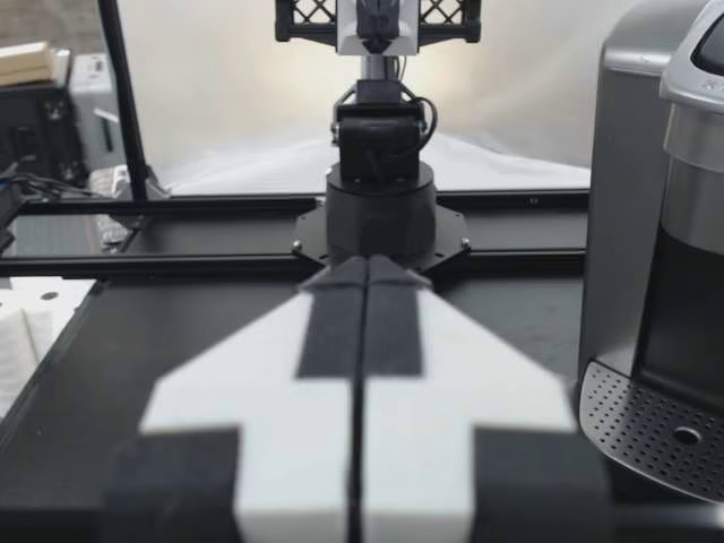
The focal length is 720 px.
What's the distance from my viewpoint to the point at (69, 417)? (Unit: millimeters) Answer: 603
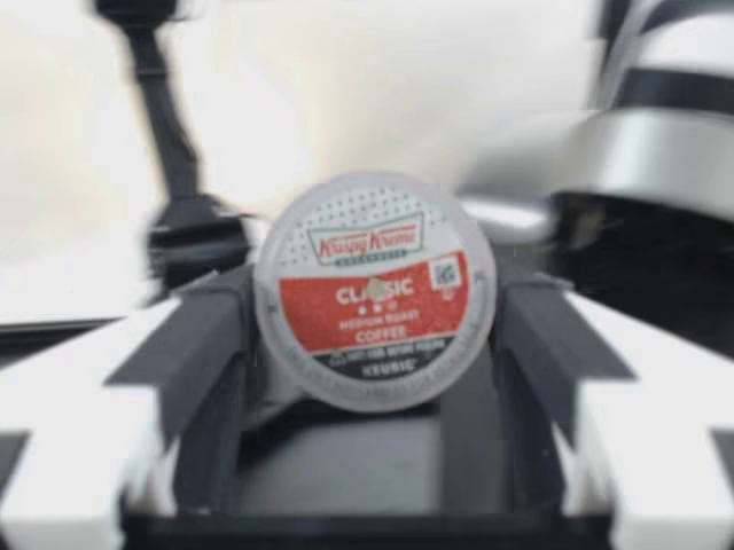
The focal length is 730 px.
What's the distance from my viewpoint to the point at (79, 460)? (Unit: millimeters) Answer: 60
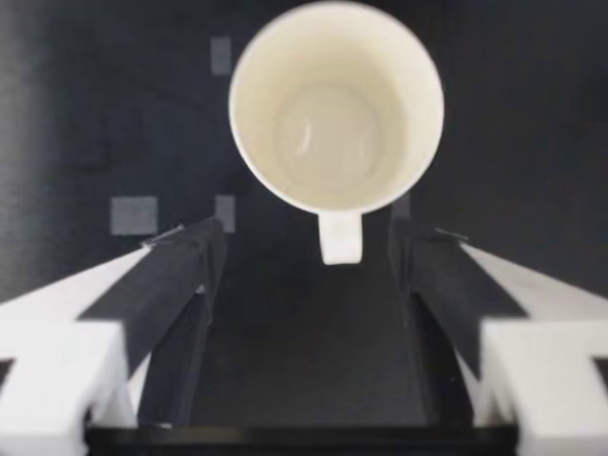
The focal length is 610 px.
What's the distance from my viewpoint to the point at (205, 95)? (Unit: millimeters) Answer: 310
